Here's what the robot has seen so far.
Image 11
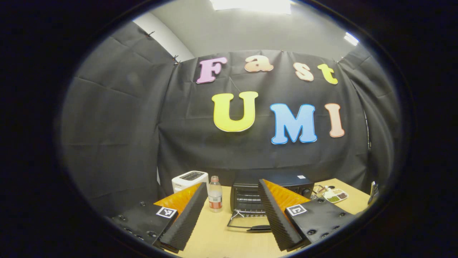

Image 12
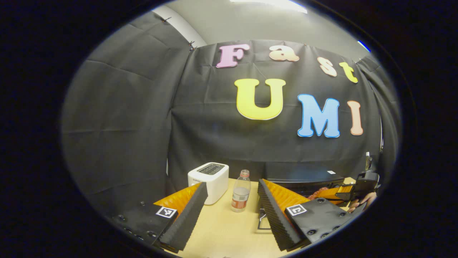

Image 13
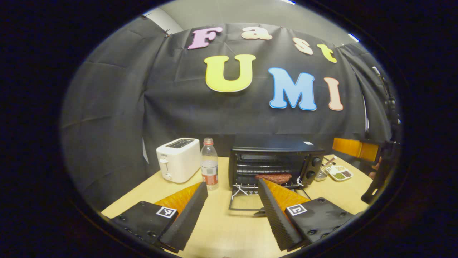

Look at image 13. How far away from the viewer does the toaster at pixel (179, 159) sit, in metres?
0.41
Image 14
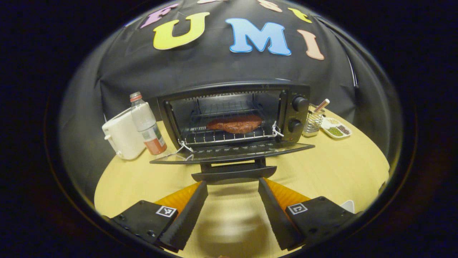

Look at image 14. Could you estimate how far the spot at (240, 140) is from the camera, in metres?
0.28
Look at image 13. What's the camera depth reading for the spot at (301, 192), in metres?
0.33
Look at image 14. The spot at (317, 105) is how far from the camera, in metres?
0.62
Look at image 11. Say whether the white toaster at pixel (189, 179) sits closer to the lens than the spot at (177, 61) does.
Yes.
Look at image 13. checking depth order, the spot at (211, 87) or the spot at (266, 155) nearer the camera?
spot at (266, 155)
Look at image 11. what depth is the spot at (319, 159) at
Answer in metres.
0.64
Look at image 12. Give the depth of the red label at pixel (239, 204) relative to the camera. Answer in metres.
0.37
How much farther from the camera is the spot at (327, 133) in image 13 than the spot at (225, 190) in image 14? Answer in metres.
0.43
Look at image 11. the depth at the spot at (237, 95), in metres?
0.86
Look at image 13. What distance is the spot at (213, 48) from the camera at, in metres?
0.66
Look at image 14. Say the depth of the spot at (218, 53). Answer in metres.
0.44
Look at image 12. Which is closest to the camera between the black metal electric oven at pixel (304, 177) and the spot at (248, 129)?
black metal electric oven at pixel (304, 177)
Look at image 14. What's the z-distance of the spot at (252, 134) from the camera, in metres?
0.28
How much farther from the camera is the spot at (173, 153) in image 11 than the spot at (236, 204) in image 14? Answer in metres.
0.71
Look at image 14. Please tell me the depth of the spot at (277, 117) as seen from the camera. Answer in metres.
0.27
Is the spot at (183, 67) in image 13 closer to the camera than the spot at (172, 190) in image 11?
Yes.
